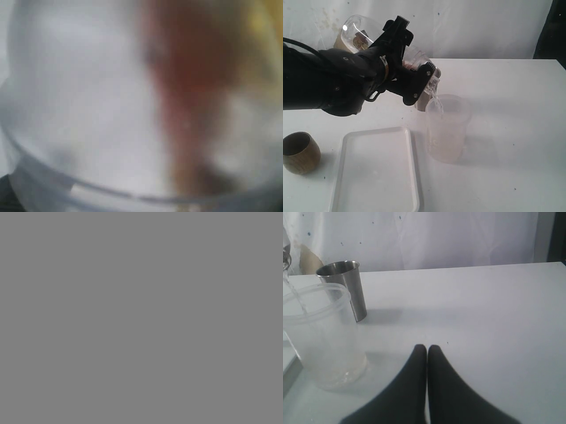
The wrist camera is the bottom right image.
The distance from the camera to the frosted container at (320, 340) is 26 centimetres.
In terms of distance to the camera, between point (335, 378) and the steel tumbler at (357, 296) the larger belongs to the steel tumbler at (357, 296).
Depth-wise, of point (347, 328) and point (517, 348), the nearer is point (347, 328).
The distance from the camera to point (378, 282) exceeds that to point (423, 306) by 17 centimetres.
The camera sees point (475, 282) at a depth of 60 centimetres.
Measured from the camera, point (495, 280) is 60 centimetres away.
